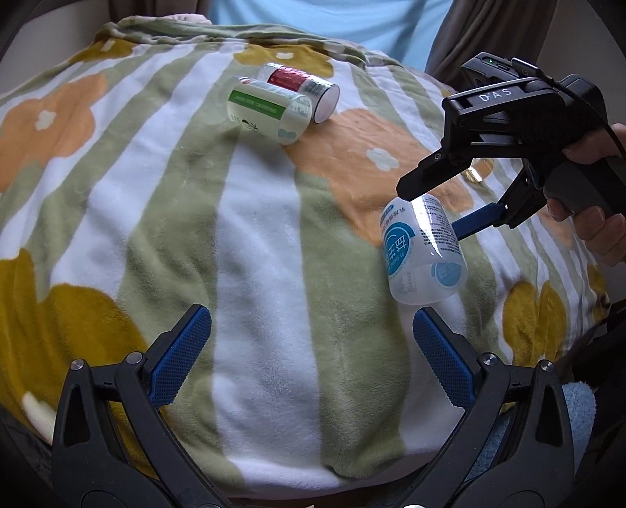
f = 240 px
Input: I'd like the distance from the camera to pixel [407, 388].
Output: 14.2 cm
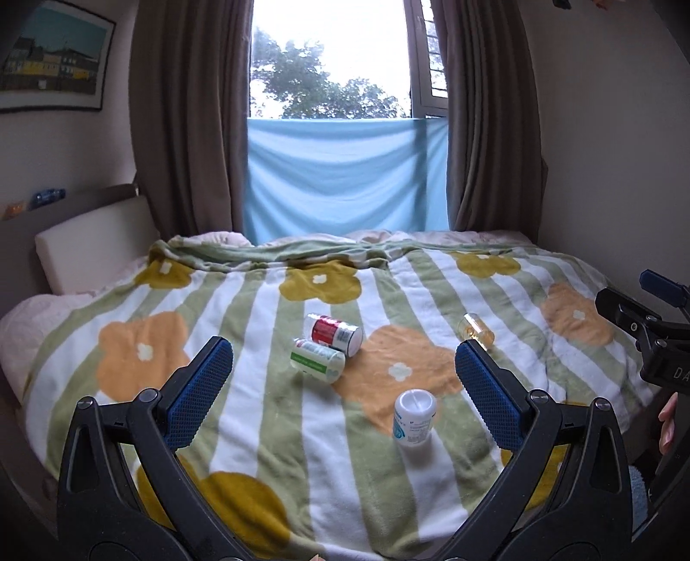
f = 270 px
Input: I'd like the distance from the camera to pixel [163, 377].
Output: 39.7 cm
